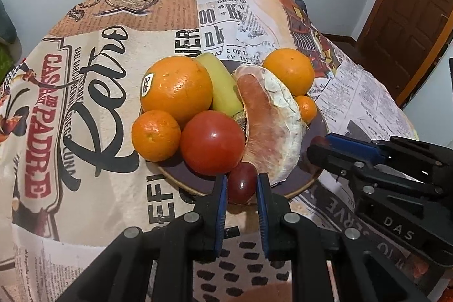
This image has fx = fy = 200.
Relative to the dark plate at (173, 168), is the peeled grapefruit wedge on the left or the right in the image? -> right
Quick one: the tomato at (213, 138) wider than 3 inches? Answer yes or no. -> no
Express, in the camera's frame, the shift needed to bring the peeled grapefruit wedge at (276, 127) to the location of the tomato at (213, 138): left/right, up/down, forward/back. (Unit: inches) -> left 1.8 inches, down 0.3 inches, back 0.6 inches
